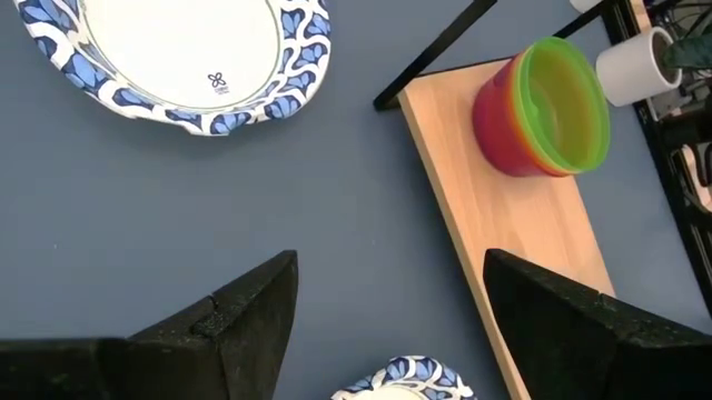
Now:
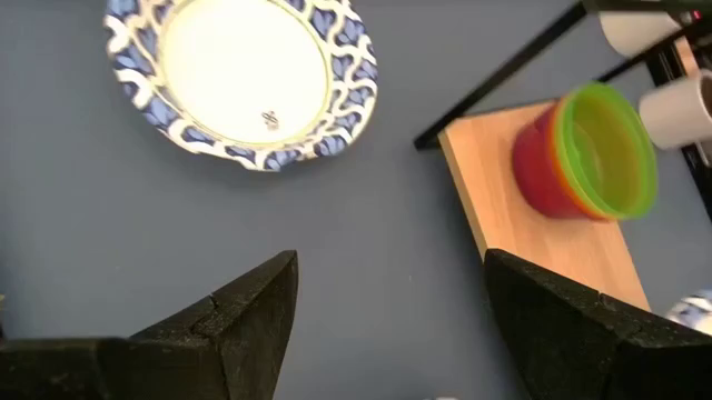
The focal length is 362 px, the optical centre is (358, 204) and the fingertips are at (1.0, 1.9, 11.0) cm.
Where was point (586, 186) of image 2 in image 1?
[544, 143]
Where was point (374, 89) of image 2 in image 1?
[327, 45]
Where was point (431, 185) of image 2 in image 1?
[391, 147]
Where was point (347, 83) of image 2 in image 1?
[299, 41]
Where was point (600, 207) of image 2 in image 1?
[558, 163]
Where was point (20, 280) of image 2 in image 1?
out of view
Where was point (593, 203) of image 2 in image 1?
[551, 160]
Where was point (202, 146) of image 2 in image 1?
[138, 110]
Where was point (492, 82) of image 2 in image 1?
[450, 38]
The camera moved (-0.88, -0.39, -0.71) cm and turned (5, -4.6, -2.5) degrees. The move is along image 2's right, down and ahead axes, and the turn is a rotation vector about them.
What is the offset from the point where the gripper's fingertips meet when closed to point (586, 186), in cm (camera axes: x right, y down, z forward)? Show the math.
Same point in image 1: (544, 143)
Lens distortion: small
Corrected for the turn = (544, 143) rotated by (-5, 4.6, 2.5) degrees = (582, 182)
Parallax in x = 582 - 586 = -4 px, too small to triangulate
Estimated depth ~ 27.9 cm
Right of the camera ~ 17.8 cm
Down from the camera ~ -1.4 cm
Offset = (right, down, depth) - fingertips = (17.8, -1.4, 27.9) - (1.0, 1.9, 11.0) = (16.8, -3.3, 16.9) cm
Between the fingers? no
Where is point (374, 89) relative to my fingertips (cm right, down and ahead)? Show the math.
Same point in image 1: (327, 45)
Lens distortion: small
Corrected for the turn = (327, 45) rotated by (-5, 4.6, 2.5) degrees = (363, 81)
Parallax in x = 363 - 374 = -11 px
Pixels from centre = 363 - 358 = 5 px
Depth = (focal length * move right - pixels from centre * move ahead) / parallax = (362 * (-0.88) - 5 * (-0.71)) / (-11) = (-318.56 - (-3.55)) / (-11) = -315.01 / (-11) = 28.6 cm
Right of the camera = (x - centre x) * depth / focal length = (374 - 358) * 28.6 / 362 = 1.3 cm
Down from the camera = (y - centre y) * depth / focal length = (89 - 204) * 28.6 / 362 = -9.1 cm
Offset = (right, down, depth) - fingertips = (1.3, -9.1, 28.6) - (1.0, 1.9, 11.0) = (0.3, -11.0, 17.6) cm
Between the fingers? no
